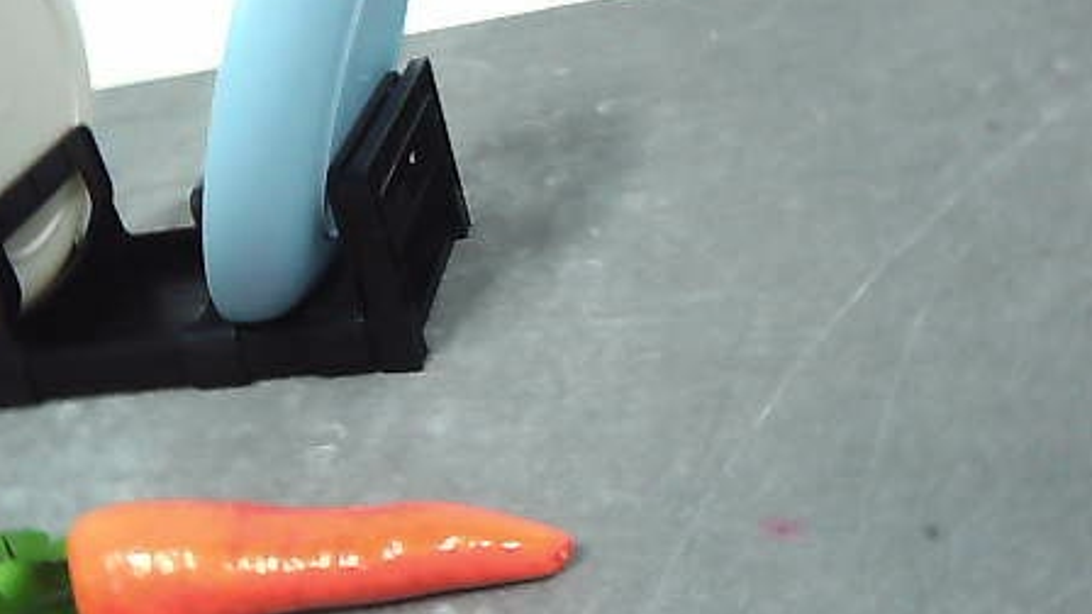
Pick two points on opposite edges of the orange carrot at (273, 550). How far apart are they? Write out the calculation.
Real size ≈ 12.1 cm
Edge pixels: (71, 584), (502, 513)
Size in the image = √((502 - 71)² + (584 - 513)²) = 437 px
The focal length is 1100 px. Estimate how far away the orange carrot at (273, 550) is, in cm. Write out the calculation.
Depth = focal length · real size / size in the image = 1100 · 12.1 / 437 = 30.5 cm
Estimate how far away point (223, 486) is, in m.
0.378
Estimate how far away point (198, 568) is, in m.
0.302
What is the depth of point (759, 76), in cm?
55.5
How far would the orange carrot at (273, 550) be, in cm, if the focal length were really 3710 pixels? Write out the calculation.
Depth = focal length · real size / size in the image = 3710 · 12.1 / 437 = 102.7 cm
